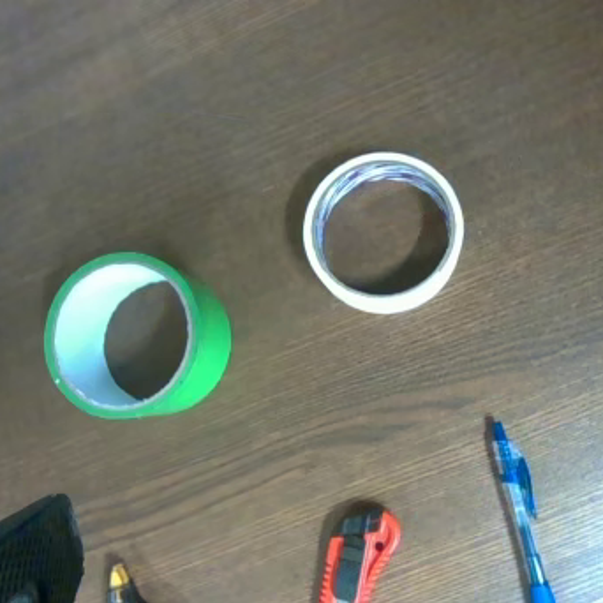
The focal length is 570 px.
Pointing the fingers straight at the white tape roll near 383,166 calls for a shift of 14 millimeters to the right and 11 millimeters up.
The left-right offset of the blue pen near 508,457 with respect to the end effector is 83 millimeters to the right.
In the left-right direction, the red box cutter near 367,538 is displaced from the claw by 5 millimeters to the right.
The distance from the camera to the red box cutter near 367,538 is 316 millimeters.
